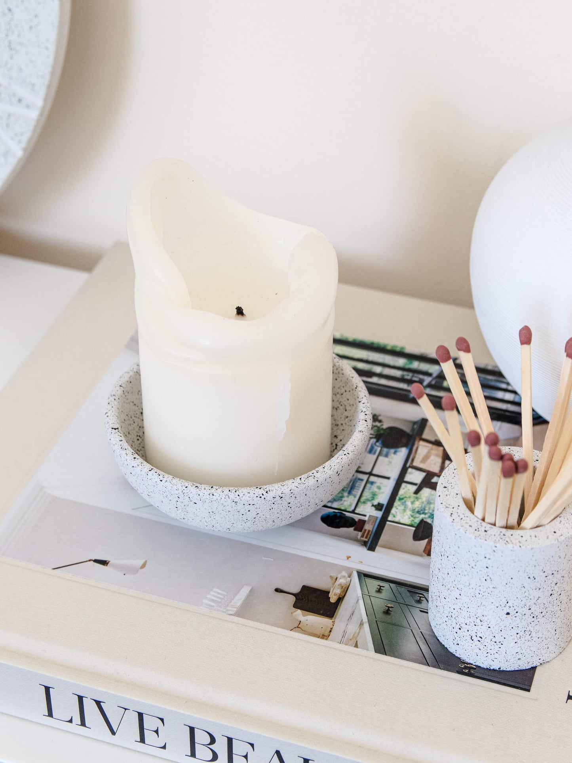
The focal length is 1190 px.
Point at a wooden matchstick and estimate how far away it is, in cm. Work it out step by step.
Pixel: (526, 405)
Edges: (525, 326), (525, 510)
Span in the image = 510 − 326 = 184 px
Real span ≈ 6.3 cm
Depth = focal length × real span / span in the image = 1190 × 6.3 / 184 = 40.7 cm
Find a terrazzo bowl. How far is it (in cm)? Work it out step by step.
Pixel: (240, 500)
Edges: (121, 470), (362, 456)
Span in the image = √((362 − 121)² + (470 − 456)²) = 241 px
Real span ≈ 8.6 cm
Depth = focal length × real span / span in the image = 1190 × 8.6 / 241 = 42.5 cm
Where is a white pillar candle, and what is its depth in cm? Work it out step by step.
Pixel: (219, 351)
Edges: (185, 163), (262, 484)
Span in the image = √((262 − 185)² + (484 − 163)²) = 330 px
Real span ≈ 11.7 cm
Depth = focal length × real span / span in the image = 1190 × 11.7 / 330 = 42.2 cm
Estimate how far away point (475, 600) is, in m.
0.387
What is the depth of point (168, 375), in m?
0.414
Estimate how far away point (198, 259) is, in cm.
45.0
